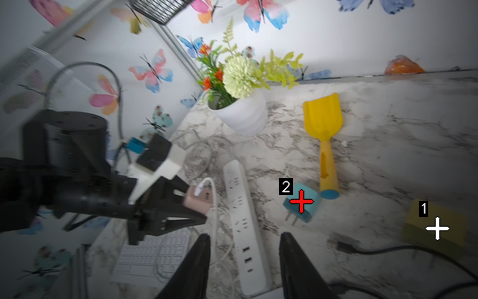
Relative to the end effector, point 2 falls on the right.
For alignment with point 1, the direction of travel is right.
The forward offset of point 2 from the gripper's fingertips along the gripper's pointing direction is 5 inches.
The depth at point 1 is 7 inches.
